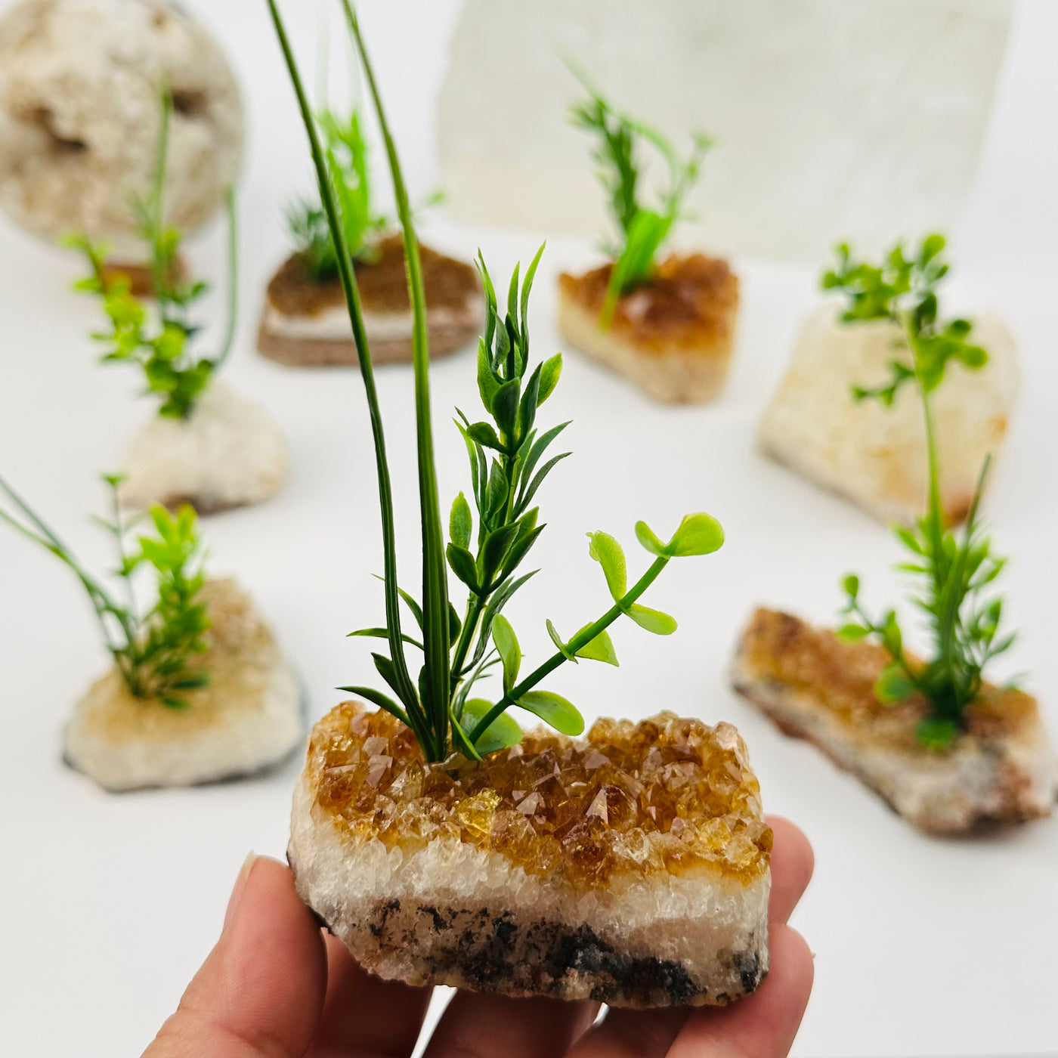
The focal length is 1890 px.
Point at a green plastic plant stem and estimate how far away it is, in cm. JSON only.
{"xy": [957, 584], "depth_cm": 33.8}
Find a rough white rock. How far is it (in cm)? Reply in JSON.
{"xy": [524, 920], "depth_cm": 26.1}
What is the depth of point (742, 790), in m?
0.27
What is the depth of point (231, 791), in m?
0.36
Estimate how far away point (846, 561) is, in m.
0.43
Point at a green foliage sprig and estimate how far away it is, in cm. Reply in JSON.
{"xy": [928, 539], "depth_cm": 34.5}
